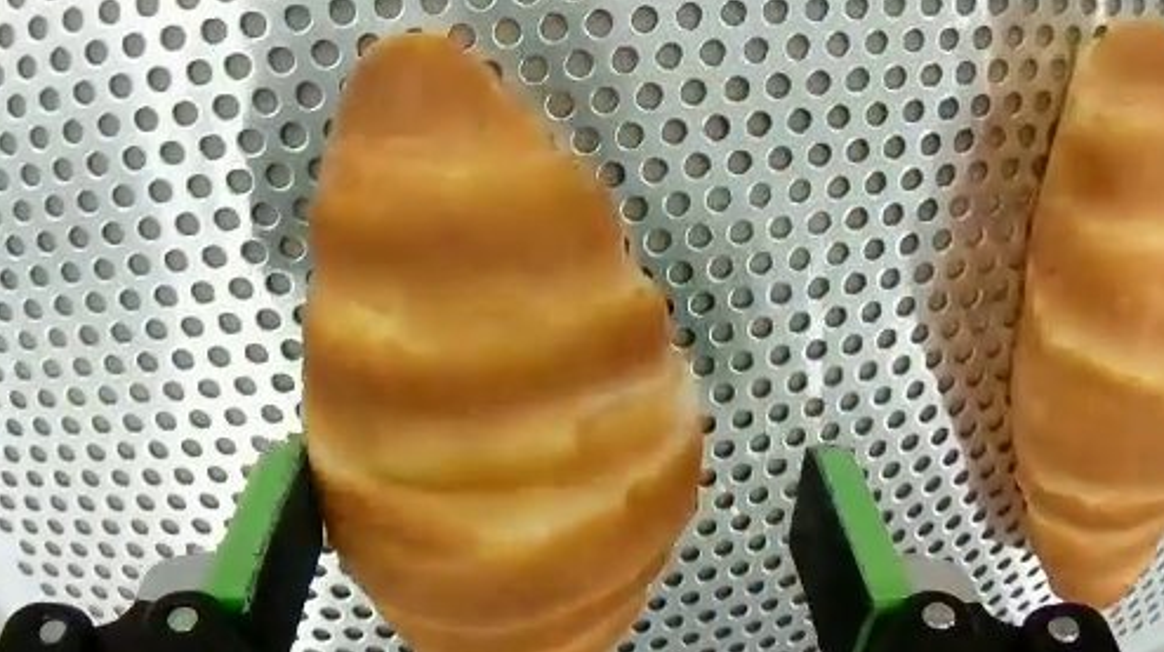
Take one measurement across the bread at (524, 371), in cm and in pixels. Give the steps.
Actual size ≈ 6.0 cm
Edge pixels: (307, 422), (667, 338)
Size in pixels = √((667 - 307)² + (422 - 338)²) = 370 px
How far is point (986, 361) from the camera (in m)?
0.175
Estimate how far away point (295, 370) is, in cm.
16.2
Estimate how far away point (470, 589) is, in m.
0.125
